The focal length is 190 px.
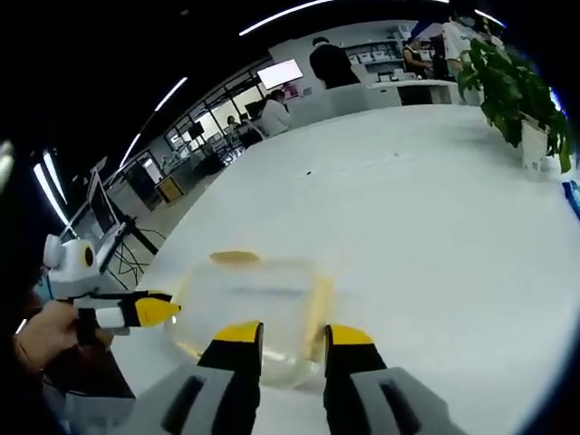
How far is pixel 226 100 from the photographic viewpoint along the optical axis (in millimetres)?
3950

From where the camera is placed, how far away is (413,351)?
0.12 m

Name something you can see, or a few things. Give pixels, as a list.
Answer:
- container [249, 304]

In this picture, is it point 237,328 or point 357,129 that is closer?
point 237,328

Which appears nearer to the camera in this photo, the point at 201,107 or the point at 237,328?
the point at 237,328

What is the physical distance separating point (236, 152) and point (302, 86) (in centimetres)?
212.0

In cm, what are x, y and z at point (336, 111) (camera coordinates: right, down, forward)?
(22.3, -60.2, 78.9)

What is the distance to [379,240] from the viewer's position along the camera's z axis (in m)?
0.22

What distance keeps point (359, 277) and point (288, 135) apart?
85.4cm

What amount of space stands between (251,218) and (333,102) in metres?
0.77

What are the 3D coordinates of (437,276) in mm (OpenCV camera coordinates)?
(154, 47, 156)

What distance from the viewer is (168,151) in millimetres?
4407

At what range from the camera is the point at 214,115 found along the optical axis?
417.5cm

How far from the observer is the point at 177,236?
531 mm

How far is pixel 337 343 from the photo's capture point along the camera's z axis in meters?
0.08

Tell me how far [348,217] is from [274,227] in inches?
5.15

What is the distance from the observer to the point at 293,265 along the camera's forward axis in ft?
0.83

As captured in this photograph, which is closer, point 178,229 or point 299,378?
point 299,378
